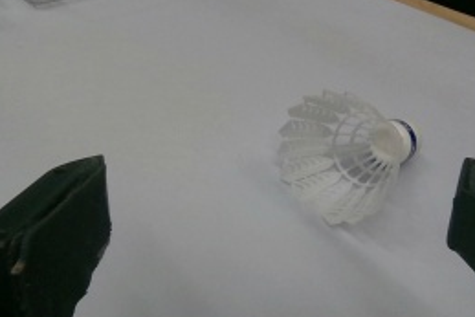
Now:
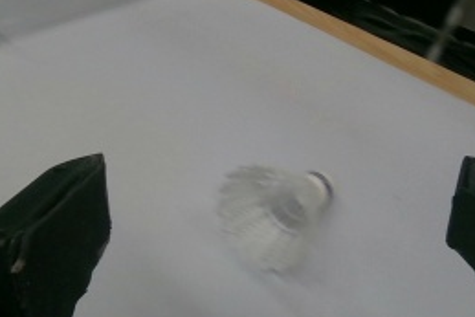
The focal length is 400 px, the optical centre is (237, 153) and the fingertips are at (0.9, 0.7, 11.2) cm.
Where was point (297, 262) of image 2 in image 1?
[373, 217]
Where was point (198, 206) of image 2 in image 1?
[256, 155]
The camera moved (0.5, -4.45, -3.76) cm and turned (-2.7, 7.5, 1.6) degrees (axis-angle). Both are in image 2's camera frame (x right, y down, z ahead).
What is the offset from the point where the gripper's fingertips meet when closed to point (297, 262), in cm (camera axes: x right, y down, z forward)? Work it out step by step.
Same point in image 1: (373, 217)
Lens distortion: small
With the camera's turn undone = (373, 217) rotated by (2.7, -7.5, -1.6) degrees = (318, 193)
Disparity in y = 193 − 262 = -69 px
Pixels from centre = 193 − 153 = 40 px
Depth = (focal length × move down − pixels from centre × move ahead) / disparity = (400 × (-4.45) − 40 × (-3.76)) / (-69) = (-1780 − (-150.4)) / (-69) = -1629.6 / (-69) = 23.6 cm
Right of the camera = (x − centre x) × depth / focal length = (297 − 237) × 23.6 / 400 = 3.5 cm
Down from the camera = (y − centre y) × depth / focal length = (262 − 153) × 23.6 / 400 = 6.4 cm
From the fingertips = (right, down, depth) − fingertips = (3.5, 6.4, 23.6) − (0.9, 0.7, 11.2) = (2.6, 5.7, 12.4) cm
Between the fingers? no
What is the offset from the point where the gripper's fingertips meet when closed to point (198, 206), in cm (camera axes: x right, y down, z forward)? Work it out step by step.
Same point in image 1: (256, 155)
Lens distortion: small
With the camera's turn undone = (256, 155) rotated by (2.7, -7.5, -1.6) degrees = (203, 136)
Disparity in y = 136 − 206 = -70 px
Pixels from centre = 136 − 153 = -17 px
Depth = (focal length × move down − pixels from centre × move ahead) / disparity = (400 × (-4.45) − (-17) × (-3.76)) / (-70) = (-1780 − 63.92) / (-70) = -1843.92 / (-70) = 26.3 cm
Right of the camera = (x − centre x) × depth / focal length = (198 − 237) × 26.3 / 400 = -2.6 cm
Down from the camera = (y − centre y) × depth / focal length = (206 − 153) × 26.3 / 400 = 3.5 cm
From the fingertips = (right, down, depth) − fingertips = (-2.6, 3.5, 26.3) − (0.9, 0.7, 11.2) = (-3.5, 2.8, 15.1) cm
Between the fingers? no
